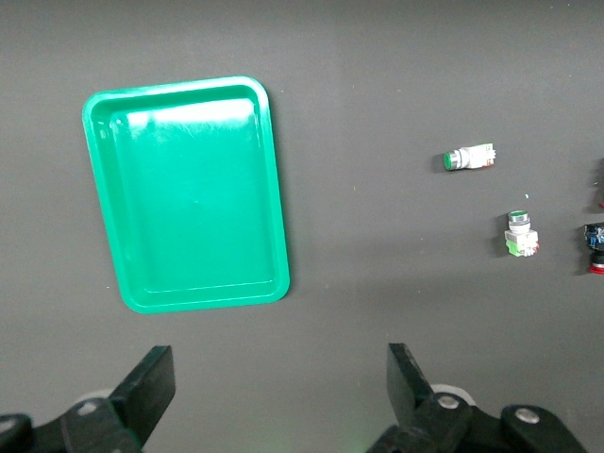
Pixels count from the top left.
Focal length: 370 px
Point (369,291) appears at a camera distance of 23.2 inches.
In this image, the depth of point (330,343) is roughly 24.0 inches.
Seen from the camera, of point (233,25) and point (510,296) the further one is point (510,296).
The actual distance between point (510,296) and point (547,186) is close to 7.2 inches.
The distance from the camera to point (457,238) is 22.4 inches.
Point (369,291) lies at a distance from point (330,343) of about 4.3 inches.
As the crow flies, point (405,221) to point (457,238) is 3.4 inches.
